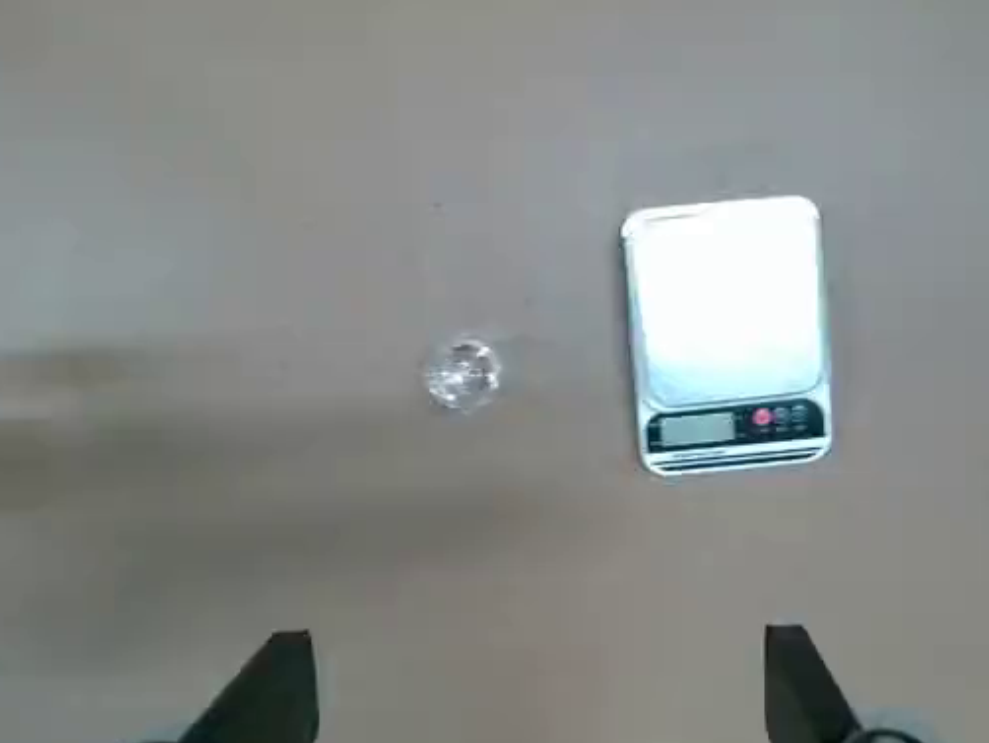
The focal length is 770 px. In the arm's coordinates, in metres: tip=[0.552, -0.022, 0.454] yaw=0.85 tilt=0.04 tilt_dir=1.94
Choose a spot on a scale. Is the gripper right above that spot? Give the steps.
Scale: pixel (725, 276)
Going straight down, the gripper lands at: (570, 388)
Gap right in the picture ≈ 0.115 m
Gap up in the picture ≈ 0.085 m
Picture right, in the arm's axes = (cos(yaw), sin(yaw)) = (cos(0.85), sin(0.85)) = (0.660, 0.751)
Picture up, in the arm's axes = (-sin(yaw), cos(yaw)) = (-0.751, 0.660)
Move = gap right × picture right + gap up × picture up = 0.115 × (0.660, 0.751) + 0.085 × (-0.751, 0.660) = (0.012, 0.142) m
Goal = tip + move = (0.552, -0.022) + (0.012, 0.142) = (0.564, 0.120) m
Distance to move = √(0.012² + 0.142²) = 0.143 m
Lined up (within 0.02 m)? 0.143 ≥ 0.02, so no
